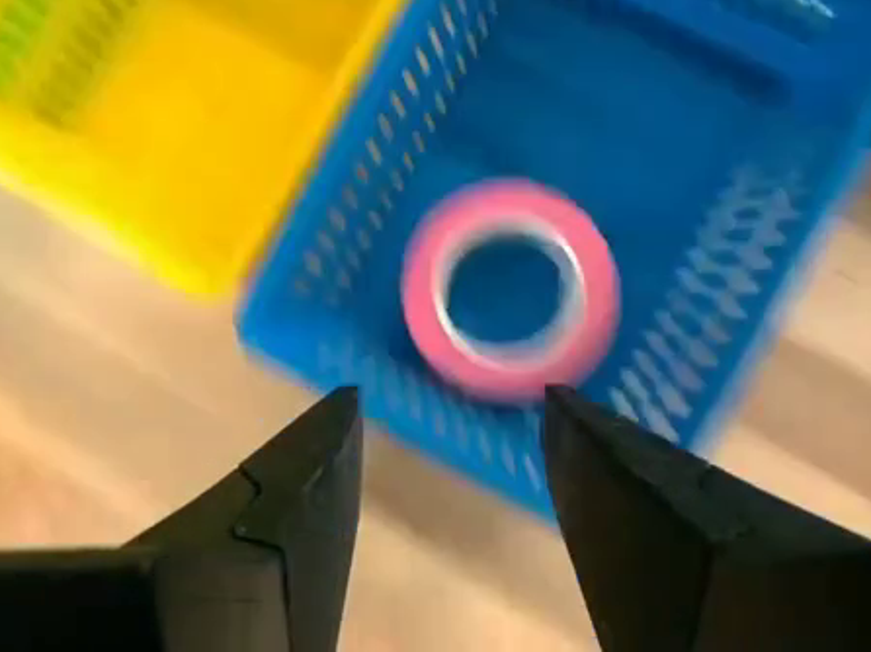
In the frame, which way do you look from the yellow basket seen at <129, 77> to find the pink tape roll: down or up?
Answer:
down
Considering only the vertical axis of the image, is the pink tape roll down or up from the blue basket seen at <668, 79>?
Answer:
down
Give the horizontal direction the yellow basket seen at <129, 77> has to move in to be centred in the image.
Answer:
right
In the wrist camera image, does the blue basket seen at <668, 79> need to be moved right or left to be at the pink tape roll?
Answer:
left
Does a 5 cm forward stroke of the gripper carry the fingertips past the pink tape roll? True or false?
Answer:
false
